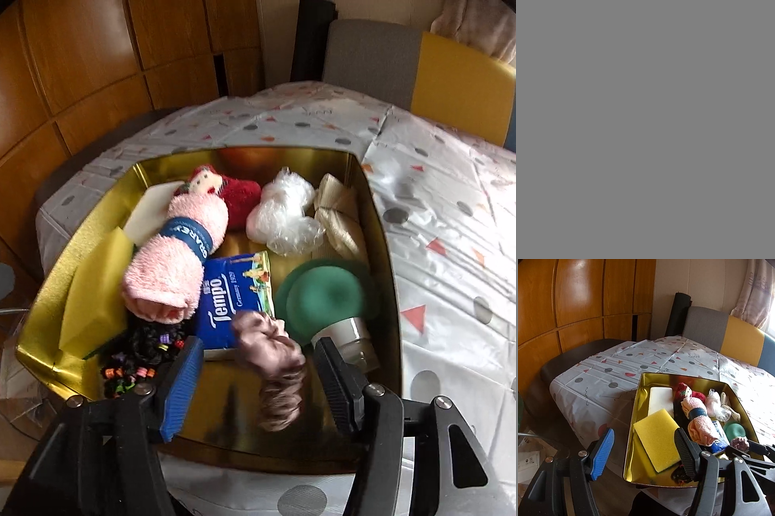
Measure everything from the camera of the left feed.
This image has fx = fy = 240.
Query: what depth is the blue tissue pack located at (237,296) at
Round it.
Result: roughly 6in
Query: the spot at (365,179) or the blurred pink scrunchie located at (276,369) nearer to camera
Result: the blurred pink scrunchie located at (276,369)
Query: How far away does the green sponge located at (323,296) sit from the point where this was shot? Round it.
Result: roughly 6in
Query: Tell me how far into the scene the yellow sponge located at (95,292) sits, measured from the camera. Round it.
Result: roughly 6in
Query: Kindly provide the distance between the spot at (285,392) and the rolled pink towel located at (177,258). Round it.
Result: roughly 4in
Query: Depth to the spot at (285,392), please. Round it.
Result: roughly 4in
